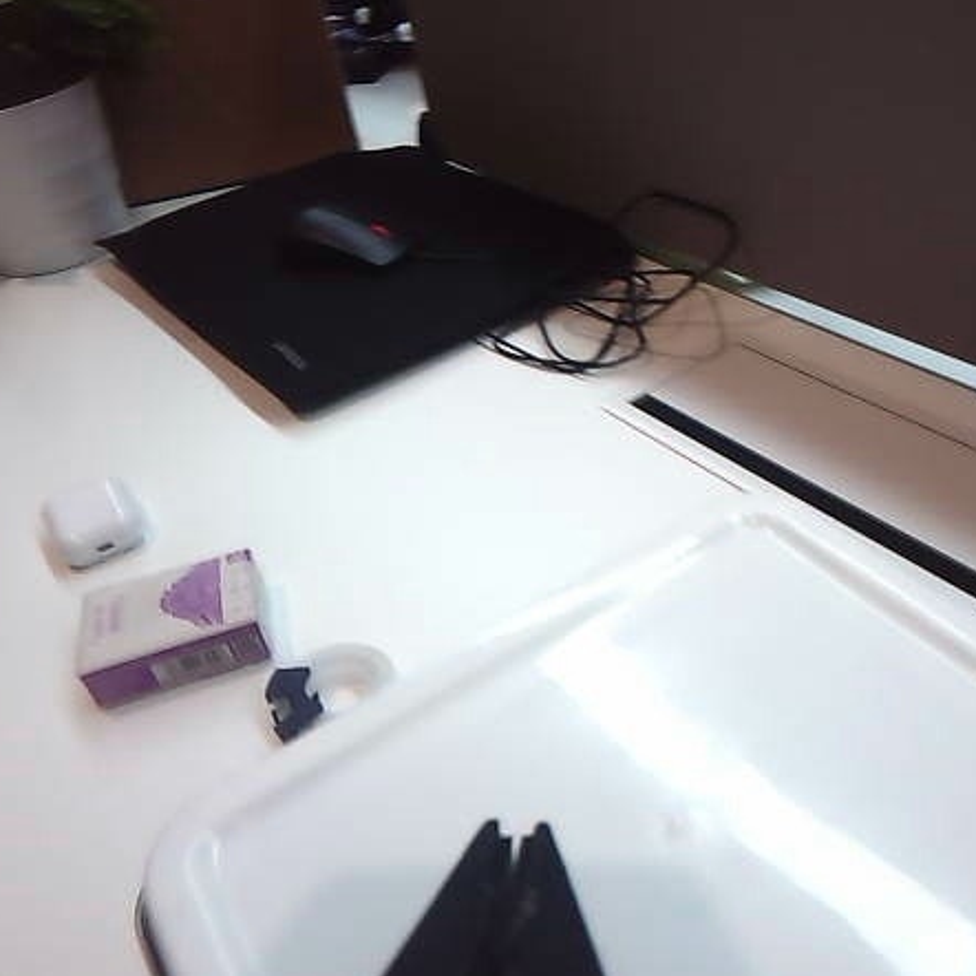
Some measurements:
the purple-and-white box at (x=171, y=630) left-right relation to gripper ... left
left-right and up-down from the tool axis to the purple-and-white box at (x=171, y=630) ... left: 0.202 m and down: 0.224 m
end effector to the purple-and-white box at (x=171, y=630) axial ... 0.294 m
